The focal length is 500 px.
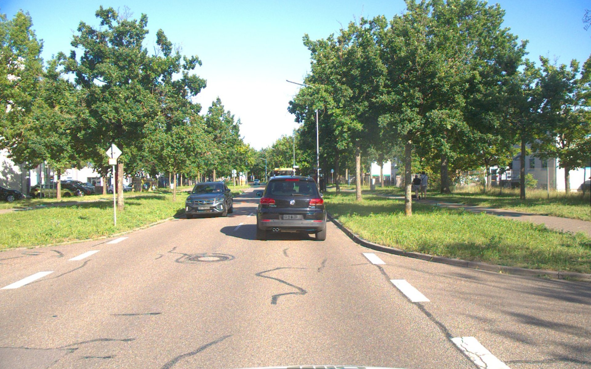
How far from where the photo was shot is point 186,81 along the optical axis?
24.8m

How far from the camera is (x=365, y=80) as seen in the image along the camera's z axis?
16.3 metres

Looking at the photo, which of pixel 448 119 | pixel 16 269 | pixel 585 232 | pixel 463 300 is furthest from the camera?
pixel 448 119

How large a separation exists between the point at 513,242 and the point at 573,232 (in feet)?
9.12

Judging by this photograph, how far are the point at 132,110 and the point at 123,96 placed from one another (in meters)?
0.71

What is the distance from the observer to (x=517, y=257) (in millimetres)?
9474

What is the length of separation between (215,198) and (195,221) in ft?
7.20

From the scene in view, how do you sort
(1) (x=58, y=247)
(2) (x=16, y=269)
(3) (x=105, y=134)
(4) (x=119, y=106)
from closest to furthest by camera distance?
(2) (x=16, y=269)
(1) (x=58, y=247)
(4) (x=119, y=106)
(3) (x=105, y=134)

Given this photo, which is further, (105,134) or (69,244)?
(105,134)

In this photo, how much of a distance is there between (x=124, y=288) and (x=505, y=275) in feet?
20.2

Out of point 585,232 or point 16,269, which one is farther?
point 585,232

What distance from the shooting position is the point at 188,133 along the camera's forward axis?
35.3m

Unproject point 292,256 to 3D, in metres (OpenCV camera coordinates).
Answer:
(-0.16, 1.47, 10.12)

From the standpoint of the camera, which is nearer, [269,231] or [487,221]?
[269,231]

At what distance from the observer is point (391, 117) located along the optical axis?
1610 cm

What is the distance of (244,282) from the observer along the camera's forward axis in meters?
7.63

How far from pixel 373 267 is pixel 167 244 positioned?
604cm

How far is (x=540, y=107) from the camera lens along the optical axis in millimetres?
25379

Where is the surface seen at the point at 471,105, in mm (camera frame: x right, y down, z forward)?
(5678, -2395, 16518)

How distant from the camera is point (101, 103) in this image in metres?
24.9

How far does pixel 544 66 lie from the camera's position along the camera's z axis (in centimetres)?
2986

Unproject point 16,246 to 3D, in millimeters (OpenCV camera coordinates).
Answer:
(-7399, 1610, 12943)

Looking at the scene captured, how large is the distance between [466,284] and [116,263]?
257 inches
